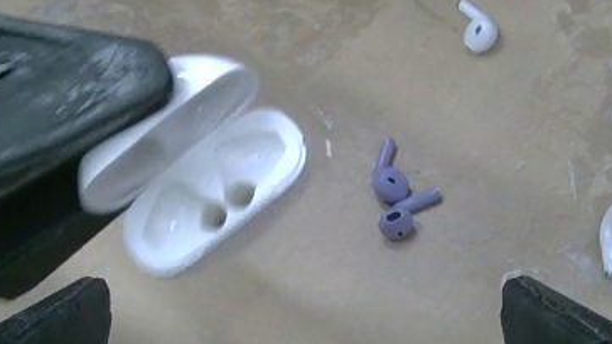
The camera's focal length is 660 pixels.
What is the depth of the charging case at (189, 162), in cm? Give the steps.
True size ≈ 3.1 cm
Edge pixels: (147, 118), (245, 220)
Apparent size = √((245 − 147)² + (220 − 118)²) = 141 px
Distance = focal length × true size / apparent size = 660 × 3.1 / 141 = 14.5 cm
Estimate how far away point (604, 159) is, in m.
0.292
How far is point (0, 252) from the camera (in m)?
0.162
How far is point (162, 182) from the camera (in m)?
0.150
